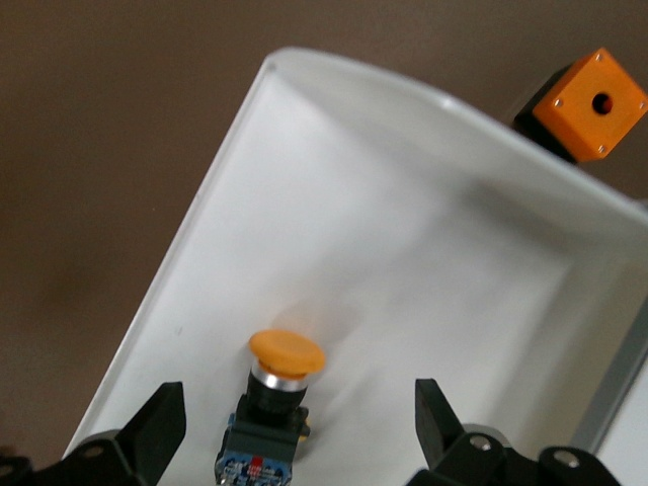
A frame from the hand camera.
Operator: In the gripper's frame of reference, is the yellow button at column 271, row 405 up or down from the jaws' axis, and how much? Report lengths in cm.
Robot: down 3.1
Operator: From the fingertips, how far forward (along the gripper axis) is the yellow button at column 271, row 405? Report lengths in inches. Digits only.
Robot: 1.6
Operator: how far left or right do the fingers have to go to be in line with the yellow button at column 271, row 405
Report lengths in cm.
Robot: left 1.8
